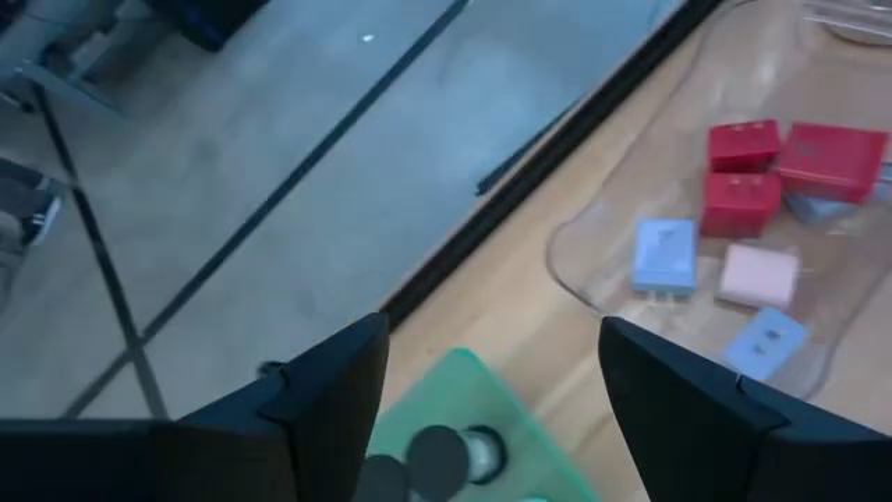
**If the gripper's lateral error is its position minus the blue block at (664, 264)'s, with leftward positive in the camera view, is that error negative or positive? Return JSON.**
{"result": "positive"}

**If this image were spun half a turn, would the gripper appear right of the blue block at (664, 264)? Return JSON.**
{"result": "yes"}

